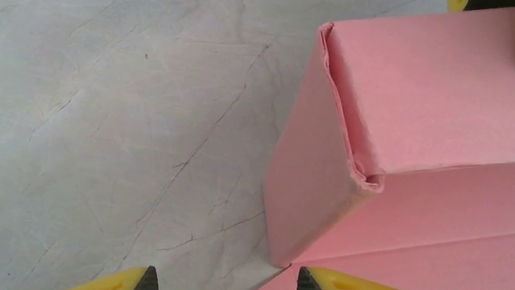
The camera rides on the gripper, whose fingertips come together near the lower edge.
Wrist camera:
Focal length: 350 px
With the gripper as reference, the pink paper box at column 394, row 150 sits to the right.
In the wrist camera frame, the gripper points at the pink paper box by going up.
